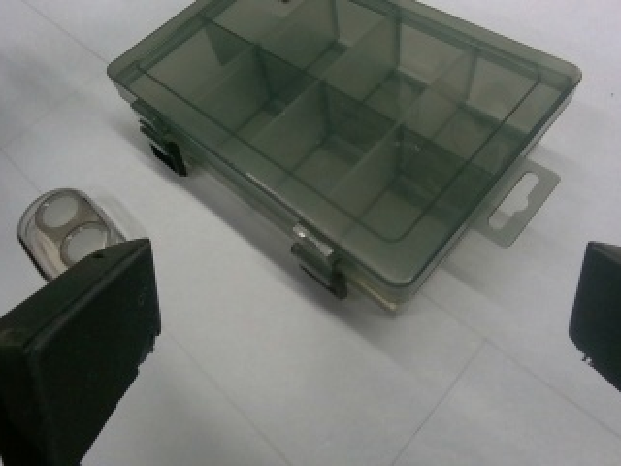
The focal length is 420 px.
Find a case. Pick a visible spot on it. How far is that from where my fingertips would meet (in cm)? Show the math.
Where the fingertips would meet: at (356, 257), depth ≈ 11.2 cm
Case: at (68, 228), depth ≈ 21.9 cm
Ahead = object depth - fingertip depth = 21.9 - 11.2 = 10.7 cm
Right of the fingertips ≈ -14.1 cm
Down from the fingertips ≈ -0.9 cm
Distance = √(ahead² + right² + down²) = √(10.7² + (-14.1)² + (-0.9)²) = 17.7 cm
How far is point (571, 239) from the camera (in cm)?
19.9
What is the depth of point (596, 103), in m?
0.232
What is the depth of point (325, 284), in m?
0.192
